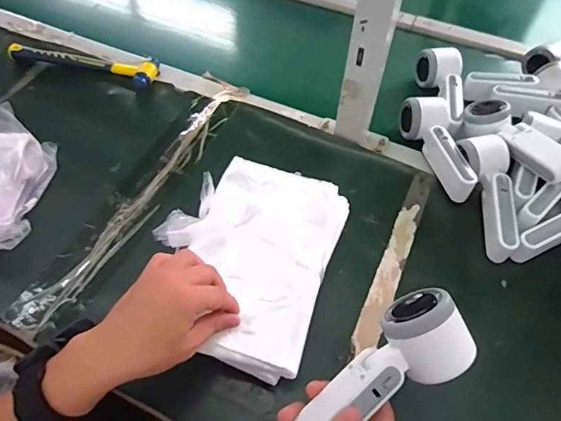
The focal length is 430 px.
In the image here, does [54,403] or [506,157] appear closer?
[54,403]

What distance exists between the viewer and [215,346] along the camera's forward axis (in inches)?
16.00

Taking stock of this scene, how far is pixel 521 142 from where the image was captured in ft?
1.790

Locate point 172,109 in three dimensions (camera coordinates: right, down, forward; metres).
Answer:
(-0.161, -0.149, 0.645)

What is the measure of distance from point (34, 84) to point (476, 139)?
65.2 centimetres

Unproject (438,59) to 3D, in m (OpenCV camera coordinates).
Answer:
(0.241, -0.230, 0.662)

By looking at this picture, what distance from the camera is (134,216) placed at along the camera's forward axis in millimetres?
534

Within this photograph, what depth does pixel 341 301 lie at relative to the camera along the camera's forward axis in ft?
1.566

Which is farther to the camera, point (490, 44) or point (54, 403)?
point (490, 44)

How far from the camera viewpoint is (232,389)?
429mm

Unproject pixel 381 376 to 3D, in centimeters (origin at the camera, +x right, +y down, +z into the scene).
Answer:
(7.3, 12.0, 31.5)

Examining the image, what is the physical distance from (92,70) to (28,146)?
202 millimetres

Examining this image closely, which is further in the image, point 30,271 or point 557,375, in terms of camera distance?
point 30,271

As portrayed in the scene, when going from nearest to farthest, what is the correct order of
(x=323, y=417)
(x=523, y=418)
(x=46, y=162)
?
(x=323, y=417) < (x=523, y=418) < (x=46, y=162)

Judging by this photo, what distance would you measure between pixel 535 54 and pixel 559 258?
1.189 feet

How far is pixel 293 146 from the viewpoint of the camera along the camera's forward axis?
0.588m

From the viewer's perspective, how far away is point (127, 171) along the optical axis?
1.903ft

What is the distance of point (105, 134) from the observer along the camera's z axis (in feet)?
2.002

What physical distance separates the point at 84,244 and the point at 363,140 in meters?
0.386

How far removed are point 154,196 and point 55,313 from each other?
0.173m

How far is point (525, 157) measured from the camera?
53.3cm

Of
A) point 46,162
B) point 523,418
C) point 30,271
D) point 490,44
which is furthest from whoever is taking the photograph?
point 490,44

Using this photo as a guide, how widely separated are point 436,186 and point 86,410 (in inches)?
18.34
